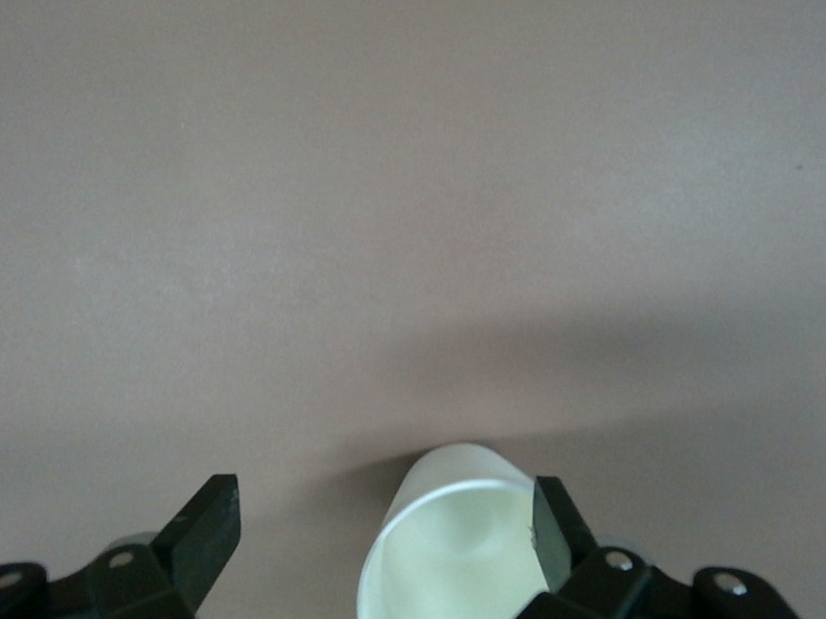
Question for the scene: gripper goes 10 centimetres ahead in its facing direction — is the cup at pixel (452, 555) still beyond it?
Nope.

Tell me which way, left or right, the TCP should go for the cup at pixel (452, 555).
My answer: right.

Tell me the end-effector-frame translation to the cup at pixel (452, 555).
Move the gripper 2.6 centimetres right, 5.4 centimetres down and 6.0 centimetres forward.

